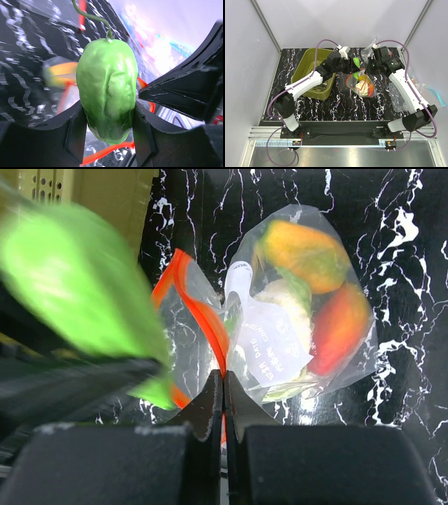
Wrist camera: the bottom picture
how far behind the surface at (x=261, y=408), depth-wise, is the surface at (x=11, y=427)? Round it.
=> 3 centimeters
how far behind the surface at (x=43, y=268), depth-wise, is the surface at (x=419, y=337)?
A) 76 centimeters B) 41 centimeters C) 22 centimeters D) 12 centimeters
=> C
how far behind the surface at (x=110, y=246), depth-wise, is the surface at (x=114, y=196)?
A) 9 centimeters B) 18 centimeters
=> B
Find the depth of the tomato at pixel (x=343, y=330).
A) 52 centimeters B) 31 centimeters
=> B
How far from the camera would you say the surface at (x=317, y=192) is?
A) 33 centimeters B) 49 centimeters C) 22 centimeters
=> A
